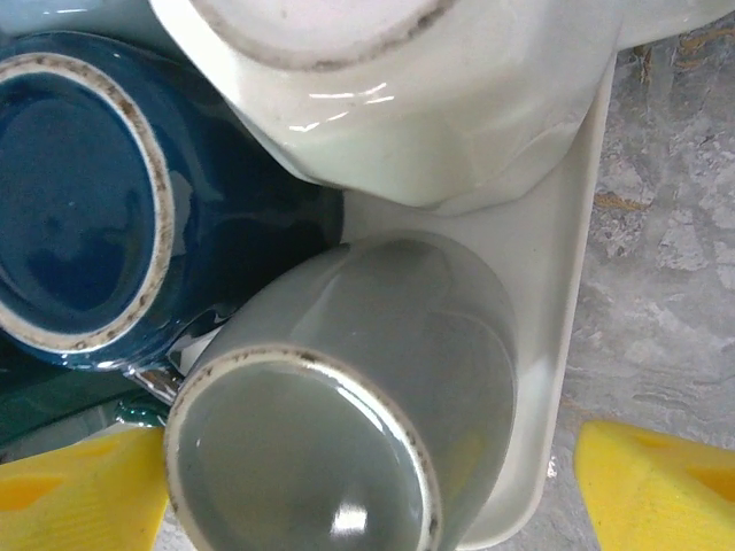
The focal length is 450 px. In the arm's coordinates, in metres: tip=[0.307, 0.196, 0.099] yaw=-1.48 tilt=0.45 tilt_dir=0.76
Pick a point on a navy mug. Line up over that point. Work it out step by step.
Navy mug: pixel (74, 194)
Spot straight below the gripper: (374, 445)
Error right in the picture ≈ -0.071 m
Error up in the picture ≈ 0.055 m
Picture right, in the arm's axes = (cos(yaw), sin(yaw)) = (cos(-1.48), sin(-1.48)) = (0.091, -0.996)
Picture up, in the arm's axes = (-sin(yaw), cos(yaw)) = (0.996, 0.091)
Move = error right · picture right + error up · picture up = -0.071 · (0.091, -0.996) + 0.055 · (0.996, 0.091) = (0.048, 0.076) m
New position = tip + move = (0.307, 0.196) + (0.048, 0.076) = (0.355, 0.272) m
Length of the move = √(0.048² + 0.076²) = 0.090 m
Already lined up (within 0.02 m)? 0.090 ≥ 0.02, so no
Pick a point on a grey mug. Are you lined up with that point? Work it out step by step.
Grey mug: pixel (379, 356)
Spot straight below the gripper: (374, 445)
Error right in the picture ≈ 0.005 m
Error up in the picture ≈ 0.023 m
Picture right, in the arm's axes = (cos(yaw), sin(yaw)) = (cos(-1.48), sin(-1.48)) = (0.091, -0.996)
Picture up, in the arm's axes = (-sin(yaw), cos(yaw)) = (0.996, 0.091)
Move = error right · picture right + error up · picture up = 0.005 · (0.091, -0.996) + 0.023 · (0.996, 0.091) = (0.023, -0.003) m
New position = tip + move = (0.307, 0.196) + (0.023, -0.003) = (0.330, 0.193) m
Length of the move = √(0.023² + (-0.003)²) = 0.023 m
Lined up (within 0.02 m)? 0.023 ≥ 0.02, so no
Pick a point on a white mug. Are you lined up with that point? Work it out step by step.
White mug: pixel (402, 92)
Spot straight below the gripper: (374, 445)
Error right in the picture ≈ 0.014 m
Error up in the picture ≈ 0.061 m
Picture right, in the arm's axes = (cos(yaw), sin(yaw)) = (cos(-1.48), sin(-1.48)) = (0.091, -0.996)
Picture up, in the arm's axes = (-sin(yaw), cos(yaw)) = (0.996, 0.091)
Move = error right · picture right + error up · picture up = 0.014 · (0.091, -0.996) + 0.061 · (0.996, 0.091) = (0.062, -0.008) m
New position = tip + move = (0.307, 0.196) + (0.062, -0.008) = (0.369, 0.188) m
Length of the move = √(0.062² + (-0.008)²) = 0.063 m
Lined up (within 0.02 m)? 0.063 ≥ 0.02, so no
